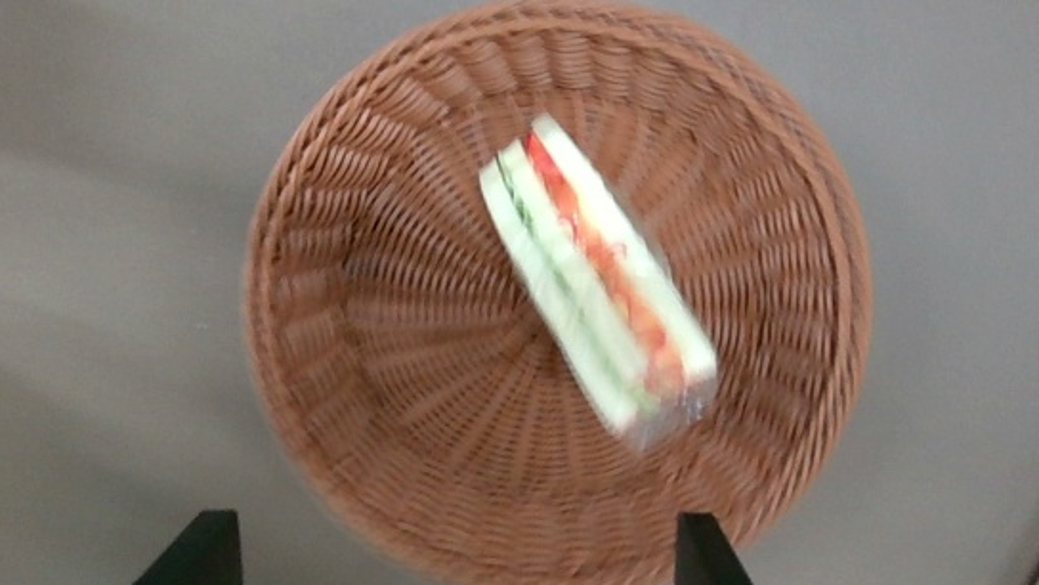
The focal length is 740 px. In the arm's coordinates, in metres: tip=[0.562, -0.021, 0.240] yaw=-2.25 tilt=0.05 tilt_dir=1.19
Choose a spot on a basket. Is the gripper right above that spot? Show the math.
Basket: pixel (426, 404)
Where the gripper would land: (514, 305)
Gap right in the image ≈ -0.049 m
Gap up in the image ≈ -0.056 m
Image right, in the arm's axes = (cos(yaw), sin(yaw)) = (cos(-2.25), sin(-2.25)) = (-0.628, -0.778)
Image up, in the arm's axes = (-sin(yaw), cos(yaw)) = (0.778, -0.628)
Move = gap right * image right + gap up * image up = -0.049 * (-0.628, -0.778) + (-0.056) * (0.778, -0.628) = (-0.013, 0.073) m
Target = tip + move = (0.562, -0.021) + (-0.013, 0.073) = (0.549, 0.052) m
Distance to move = sqrt((-0.013)^2 + 0.073^2) = 0.074 m
Lined up (within 0.02 m)? 0.074 >= 0.02, so no
